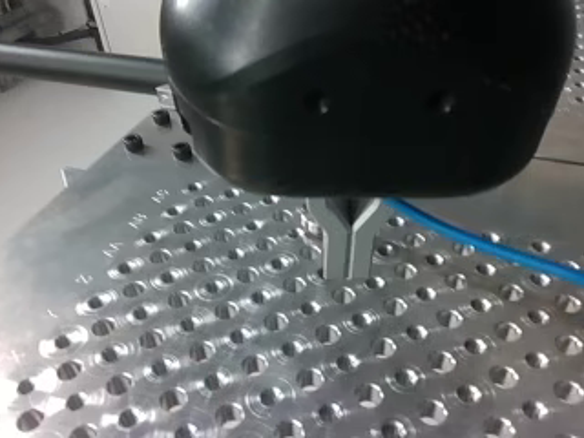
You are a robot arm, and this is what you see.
camera-nearest of the spot at pixel (165, 229) and the worktop at (187, 347) ... The worktop at (187, 347)
camera-nearest of the spot at pixel (190, 201) and the spot at pixel (218, 303) ... The spot at pixel (218, 303)
camera-nearest of the spot at pixel (73, 302) and the spot at pixel (130, 33) ... The spot at pixel (73, 302)
camera-nearest of the spot at pixel (55, 123) and the spot at pixel (62, 73) ... The spot at pixel (62, 73)
distance from the spot at pixel (218, 303) to the worktop at (187, 347) ... 23 millimeters
Euclidean distance the spot at pixel (73, 302) to the spot at pixel (130, 33) ... 1704 millimeters
